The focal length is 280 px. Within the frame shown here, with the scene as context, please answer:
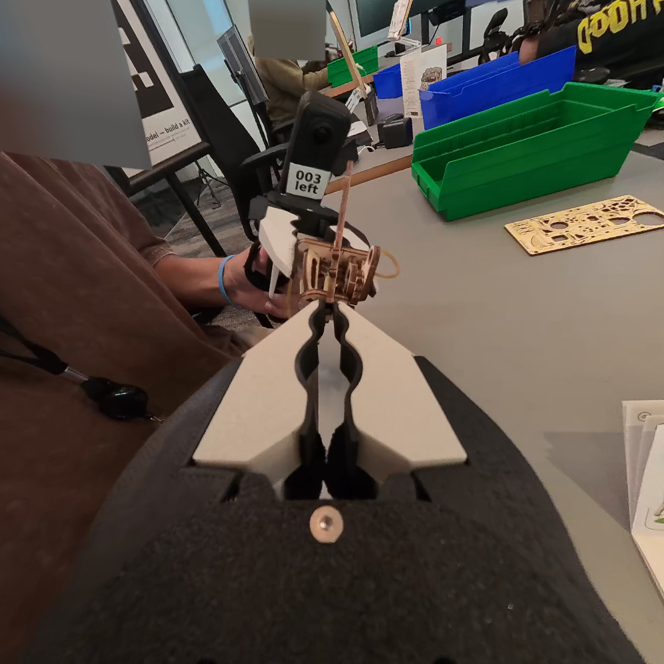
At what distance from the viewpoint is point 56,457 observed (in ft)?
0.607

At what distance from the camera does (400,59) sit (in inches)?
36.26

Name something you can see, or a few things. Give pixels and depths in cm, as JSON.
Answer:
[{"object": "punched wooden sheet", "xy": [582, 222], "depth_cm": 39.4}, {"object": "model", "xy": [334, 273], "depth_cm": 15.6}, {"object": "green bin", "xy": [521, 154], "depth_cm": 41.6}]

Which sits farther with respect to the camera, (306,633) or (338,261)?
(338,261)

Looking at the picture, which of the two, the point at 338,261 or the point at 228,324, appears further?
the point at 228,324

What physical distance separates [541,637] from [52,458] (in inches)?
10.25

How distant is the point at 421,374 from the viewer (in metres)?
0.088

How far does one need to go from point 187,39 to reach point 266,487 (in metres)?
5.697

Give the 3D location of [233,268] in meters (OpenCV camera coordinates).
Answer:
(-0.109, -0.070, 0.309)

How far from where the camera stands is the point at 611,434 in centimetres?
22.1

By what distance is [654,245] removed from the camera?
335 mm

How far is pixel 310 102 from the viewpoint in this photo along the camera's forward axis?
0.719 feet

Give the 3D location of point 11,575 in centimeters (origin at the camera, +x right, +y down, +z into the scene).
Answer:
(-17.3, 13.2, 15.0)

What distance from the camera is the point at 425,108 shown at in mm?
795

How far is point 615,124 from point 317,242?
524mm

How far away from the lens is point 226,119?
1.276m

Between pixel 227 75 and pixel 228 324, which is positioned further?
pixel 227 75

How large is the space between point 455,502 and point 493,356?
282 millimetres
